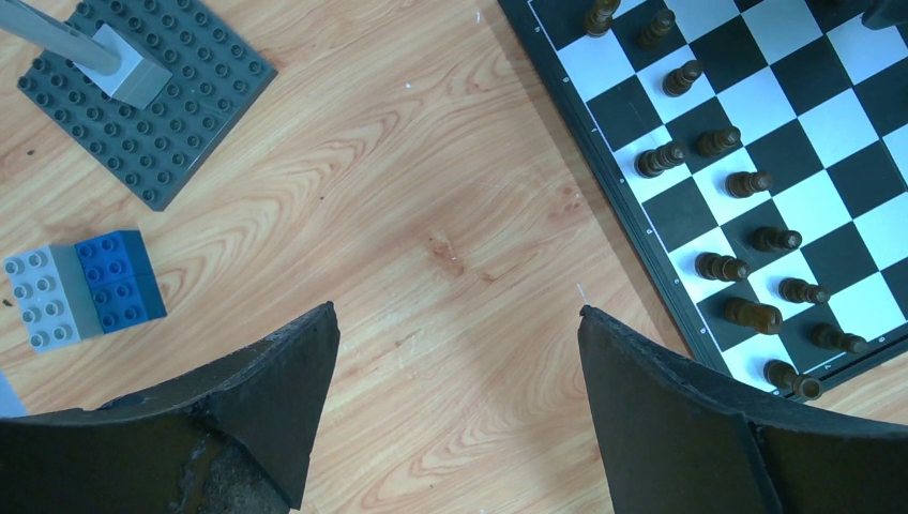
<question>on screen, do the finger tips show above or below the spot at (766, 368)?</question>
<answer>The finger tips appear above the spot at (766, 368) in the image.</answer>
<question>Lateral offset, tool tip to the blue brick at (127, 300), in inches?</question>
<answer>Measured sideways from the fingers, the position of the blue brick at (127, 300) is 8.8 inches left.</answer>
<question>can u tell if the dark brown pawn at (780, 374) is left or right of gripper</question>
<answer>To grasp the dark brown pawn at (780, 374), the jaws have to slide right.</answer>
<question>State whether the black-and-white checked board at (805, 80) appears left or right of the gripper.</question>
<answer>With respect to the fingers, the black-and-white checked board at (805, 80) is located on the right.</answer>
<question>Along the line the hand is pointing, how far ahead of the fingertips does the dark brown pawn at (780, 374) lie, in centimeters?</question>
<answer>The approach depth from the fingertips to the dark brown pawn at (780, 374) is about 4.1 centimeters.</answer>
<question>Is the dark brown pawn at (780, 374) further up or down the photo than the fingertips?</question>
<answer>In the photo, the dark brown pawn at (780, 374) appears further down.</answer>
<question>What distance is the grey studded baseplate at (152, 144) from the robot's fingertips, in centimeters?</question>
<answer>The grey studded baseplate at (152, 144) is located 28.2 centimeters from the end effector's fingertips.</answer>
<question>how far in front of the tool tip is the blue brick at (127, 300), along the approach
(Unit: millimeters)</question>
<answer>The fingertips would draw level with the blue brick at (127, 300) after a forward move of 91 millimeters.</answer>
